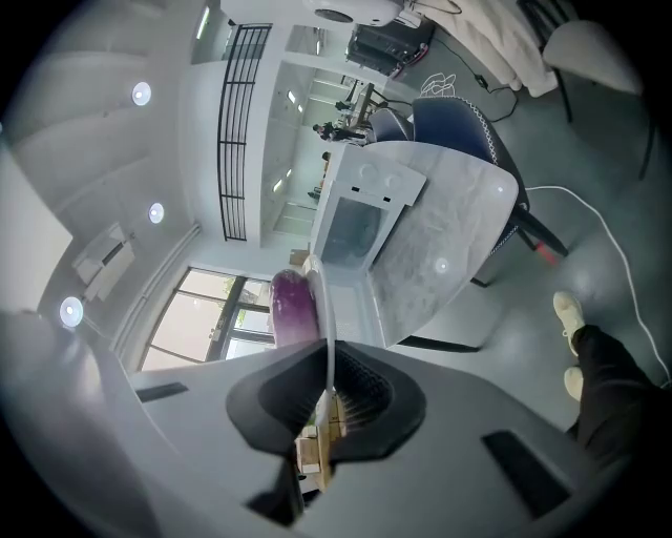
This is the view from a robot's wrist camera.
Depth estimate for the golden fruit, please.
not in this picture
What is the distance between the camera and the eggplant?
12.4cm
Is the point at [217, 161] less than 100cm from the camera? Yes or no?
no
